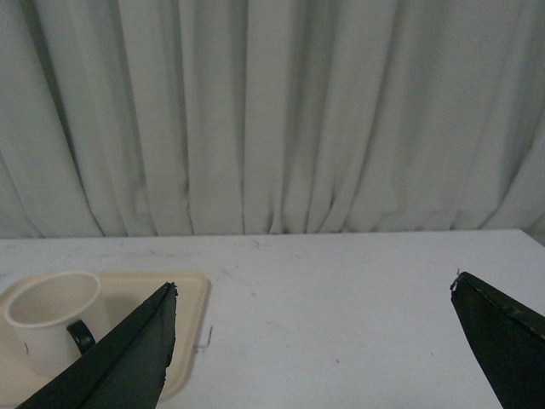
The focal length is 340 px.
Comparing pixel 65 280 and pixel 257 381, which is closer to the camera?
pixel 257 381

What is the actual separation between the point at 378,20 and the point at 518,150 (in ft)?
1.153

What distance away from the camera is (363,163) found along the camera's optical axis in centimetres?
58.0

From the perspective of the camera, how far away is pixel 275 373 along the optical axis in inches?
15.64

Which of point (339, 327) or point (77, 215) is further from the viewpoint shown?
point (77, 215)

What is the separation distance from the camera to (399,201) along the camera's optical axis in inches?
25.01

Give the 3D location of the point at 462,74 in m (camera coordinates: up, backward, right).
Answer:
(0.204, -0.511, 0.289)

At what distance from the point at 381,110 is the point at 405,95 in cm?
4.3

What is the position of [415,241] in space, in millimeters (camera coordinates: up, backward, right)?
(-64, -656, 278)

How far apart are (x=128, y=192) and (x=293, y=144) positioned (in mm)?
298

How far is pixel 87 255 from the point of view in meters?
0.612

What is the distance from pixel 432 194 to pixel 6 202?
0.777m

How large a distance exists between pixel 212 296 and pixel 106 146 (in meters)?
0.287

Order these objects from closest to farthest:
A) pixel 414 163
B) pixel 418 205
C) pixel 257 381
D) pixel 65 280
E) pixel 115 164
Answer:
pixel 257 381
pixel 65 280
pixel 115 164
pixel 414 163
pixel 418 205

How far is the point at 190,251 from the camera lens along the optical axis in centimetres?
62.4

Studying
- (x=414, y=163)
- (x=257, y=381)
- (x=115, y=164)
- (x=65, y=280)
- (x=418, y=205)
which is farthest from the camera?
(x=418, y=205)

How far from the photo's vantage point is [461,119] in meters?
0.548

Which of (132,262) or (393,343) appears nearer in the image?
(393,343)

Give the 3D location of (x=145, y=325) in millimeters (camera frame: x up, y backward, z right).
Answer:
(-27, -79, -30)

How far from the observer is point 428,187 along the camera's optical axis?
0.619 meters

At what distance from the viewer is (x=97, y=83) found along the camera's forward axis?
48.1 centimetres

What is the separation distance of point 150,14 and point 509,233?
2.466 feet

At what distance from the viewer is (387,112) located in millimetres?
540
